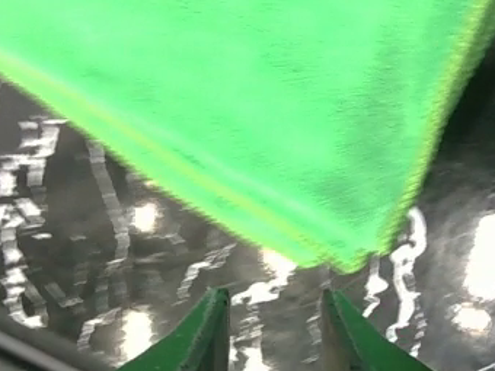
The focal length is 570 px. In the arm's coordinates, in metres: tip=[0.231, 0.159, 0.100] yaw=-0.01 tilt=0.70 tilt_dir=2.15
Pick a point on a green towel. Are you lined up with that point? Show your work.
Green towel: pixel (267, 38)
Spot straight below the gripper: (356, 227)
Offset right in the picture ≈ -0.040 m
Offset up in the picture ≈ 0.067 m
Picture right, in the arm's axes = (cos(yaw), sin(yaw)) = (cos(-0.01), sin(-0.01)) = (1.000, -0.010)
Picture up, in the arm's axes = (-sin(yaw), cos(yaw)) = (0.010, 1.000)
Move = offset right · picture right + offset up · picture up = -0.040 · (1.000, -0.010) + 0.067 · (0.010, 1.000) = (-0.039, 0.067) m
Target = tip + move = (0.231, 0.159) + (-0.039, 0.067) = (0.192, 0.226) m
Distance to move = √((-0.039)² + 0.067²) = 0.078 m
Lined up (within 0.02 m)? 0.078 ≥ 0.02, so no
